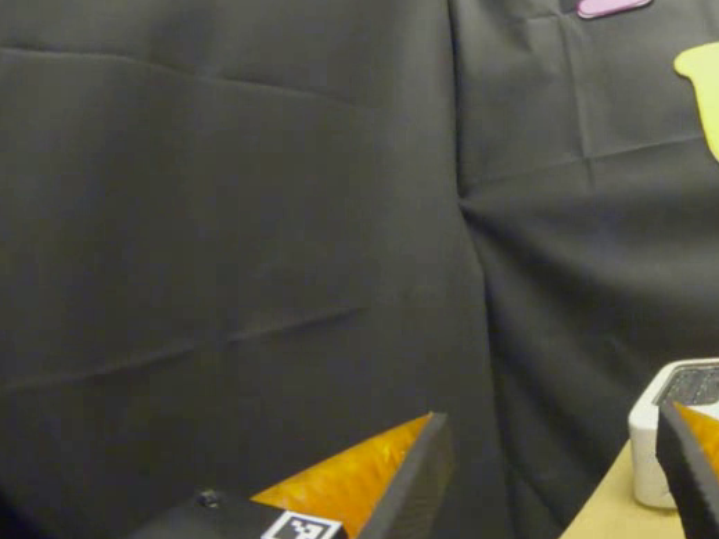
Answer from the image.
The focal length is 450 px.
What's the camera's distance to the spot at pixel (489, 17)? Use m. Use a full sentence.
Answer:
Relative to the camera, the spot at pixel (489, 17) sits at a depth of 0.908 meters.
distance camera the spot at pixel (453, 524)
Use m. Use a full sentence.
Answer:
In this image, the depth of the spot at pixel (453, 524) is roughly 0.762 meters.
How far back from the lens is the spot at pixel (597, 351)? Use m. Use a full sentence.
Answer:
The distance between the lens and the spot at pixel (597, 351) is 0.771 meters.
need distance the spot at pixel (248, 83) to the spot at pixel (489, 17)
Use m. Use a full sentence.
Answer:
The real-world distance between the spot at pixel (248, 83) and the spot at pixel (489, 17) is approximately 0.672 meters.
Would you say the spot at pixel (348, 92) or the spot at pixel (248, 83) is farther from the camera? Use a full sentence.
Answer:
Of the spot at pixel (348, 92) and the spot at pixel (248, 83), the camera is farther from the spot at pixel (348, 92).
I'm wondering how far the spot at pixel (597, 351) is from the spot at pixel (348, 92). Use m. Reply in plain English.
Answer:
Straight-line distance, the spot at pixel (348, 92) to the spot at pixel (597, 351): 0.747 meters.
